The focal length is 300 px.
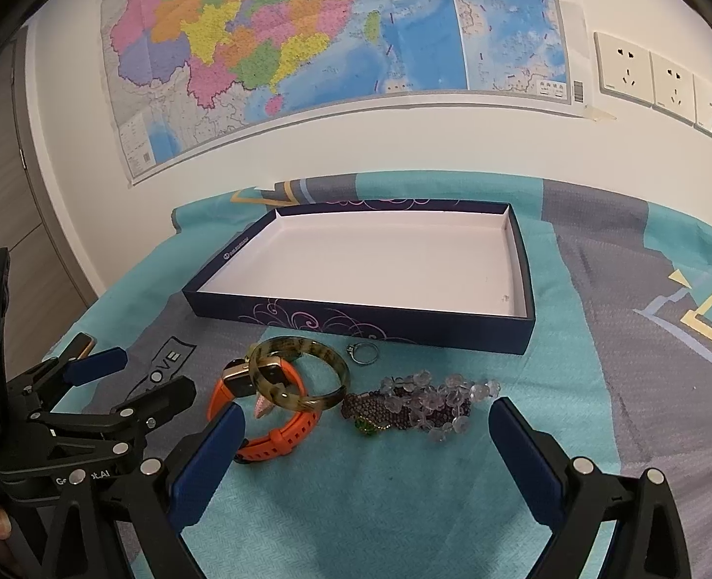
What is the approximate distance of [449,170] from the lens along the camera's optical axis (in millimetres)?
368

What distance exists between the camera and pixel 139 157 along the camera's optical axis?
533mm

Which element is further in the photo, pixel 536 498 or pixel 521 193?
pixel 521 193

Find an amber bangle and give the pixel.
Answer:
(299, 373)

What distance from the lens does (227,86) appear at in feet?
1.26

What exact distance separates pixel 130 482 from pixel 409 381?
140mm

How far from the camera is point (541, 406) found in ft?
0.45

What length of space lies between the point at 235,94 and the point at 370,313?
445 mm

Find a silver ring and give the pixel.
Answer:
[364, 355]

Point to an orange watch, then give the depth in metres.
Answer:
(274, 439), 0.138 metres

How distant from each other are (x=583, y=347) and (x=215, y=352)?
11.15 inches

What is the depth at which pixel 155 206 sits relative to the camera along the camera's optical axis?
61.2 centimetres

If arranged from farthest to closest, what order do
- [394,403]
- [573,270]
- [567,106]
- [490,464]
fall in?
[567,106], [573,270], [394,403], [490,464]

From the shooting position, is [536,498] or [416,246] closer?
[536,498]

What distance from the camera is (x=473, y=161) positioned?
13.76 inches

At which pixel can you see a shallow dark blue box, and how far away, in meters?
(364, 322), 0.198 meters

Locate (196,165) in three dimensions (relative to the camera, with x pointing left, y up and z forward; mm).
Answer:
(315, 253, 502)

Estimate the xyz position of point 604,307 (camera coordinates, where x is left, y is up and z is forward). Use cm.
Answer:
(-20.0, -0.9, 18.2)

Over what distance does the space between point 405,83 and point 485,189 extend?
17.3 cm

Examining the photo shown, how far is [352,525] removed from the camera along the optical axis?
0.358 ft

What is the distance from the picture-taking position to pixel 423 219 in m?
0.33

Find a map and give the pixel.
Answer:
[314, 54]

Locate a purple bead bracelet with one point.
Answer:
(422,405)
